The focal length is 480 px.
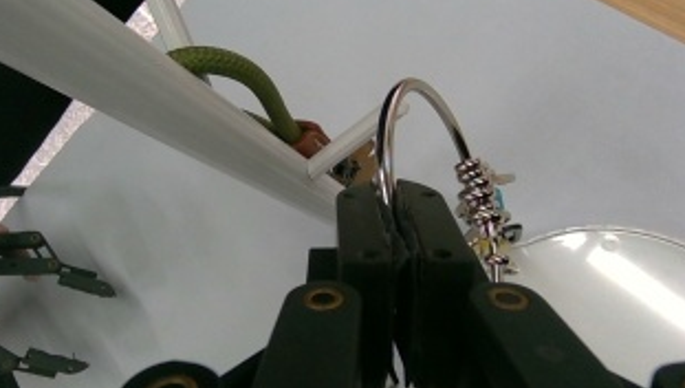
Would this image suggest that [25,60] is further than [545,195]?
No

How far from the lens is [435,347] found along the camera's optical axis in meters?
0.08

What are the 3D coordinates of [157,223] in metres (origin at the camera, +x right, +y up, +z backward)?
(-0.149, -0.024, -0.386)

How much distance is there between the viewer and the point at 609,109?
0.28 m

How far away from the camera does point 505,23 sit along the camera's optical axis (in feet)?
1.03

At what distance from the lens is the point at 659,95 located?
0.27 meters

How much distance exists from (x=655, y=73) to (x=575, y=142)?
58mm

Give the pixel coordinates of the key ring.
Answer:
(419, 133)

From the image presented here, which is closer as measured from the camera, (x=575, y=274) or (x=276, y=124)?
(x=276, y=124)

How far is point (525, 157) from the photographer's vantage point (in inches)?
11.38

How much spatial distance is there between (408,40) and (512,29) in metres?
0.07

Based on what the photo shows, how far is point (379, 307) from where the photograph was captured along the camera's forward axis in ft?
0.26

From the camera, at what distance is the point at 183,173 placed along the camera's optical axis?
389mm

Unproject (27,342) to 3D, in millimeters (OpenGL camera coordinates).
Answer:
(-270, -128, -409)

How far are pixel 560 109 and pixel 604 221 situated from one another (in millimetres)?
72

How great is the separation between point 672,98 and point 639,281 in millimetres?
107

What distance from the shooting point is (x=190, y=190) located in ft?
1.25

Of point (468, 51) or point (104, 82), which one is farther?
point (468, 51)
